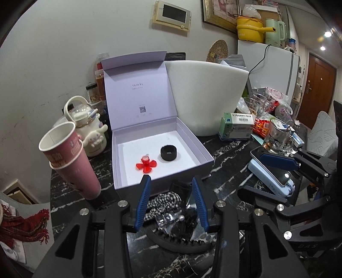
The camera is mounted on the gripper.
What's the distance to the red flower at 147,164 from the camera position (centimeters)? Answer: 33.2 cm
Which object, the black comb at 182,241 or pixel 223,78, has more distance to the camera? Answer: pixel 223,78
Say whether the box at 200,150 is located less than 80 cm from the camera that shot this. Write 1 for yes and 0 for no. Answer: 1
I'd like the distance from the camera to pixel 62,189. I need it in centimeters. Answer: 27.3 cm
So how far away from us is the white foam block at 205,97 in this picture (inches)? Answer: 14.6 in
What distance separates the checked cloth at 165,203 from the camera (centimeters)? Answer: 22.8 cm
